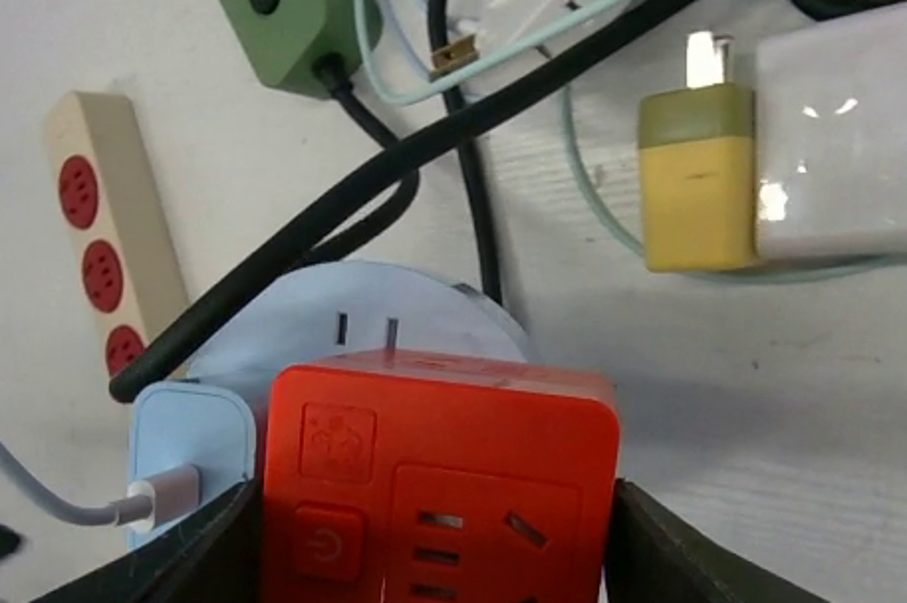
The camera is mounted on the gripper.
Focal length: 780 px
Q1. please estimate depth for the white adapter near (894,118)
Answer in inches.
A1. 6.7

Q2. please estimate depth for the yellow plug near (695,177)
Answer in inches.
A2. 7.5

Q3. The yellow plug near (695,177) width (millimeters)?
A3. 27

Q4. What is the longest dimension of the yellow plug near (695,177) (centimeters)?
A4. 6.1

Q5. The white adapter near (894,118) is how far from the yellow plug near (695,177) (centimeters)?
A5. 4.3

